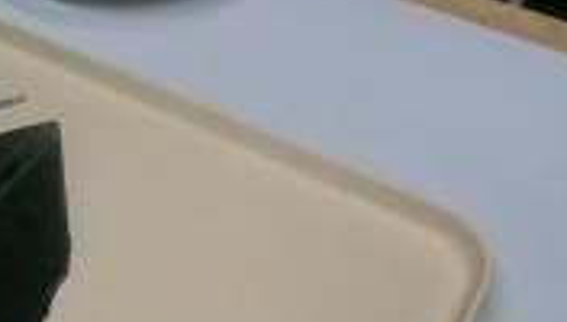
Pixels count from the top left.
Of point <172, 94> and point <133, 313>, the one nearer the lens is point <133, 313>.
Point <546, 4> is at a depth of 76.3 inches.
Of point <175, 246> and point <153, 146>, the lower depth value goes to point <175, 246>.
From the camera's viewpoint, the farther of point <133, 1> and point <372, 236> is point <133, 1>.
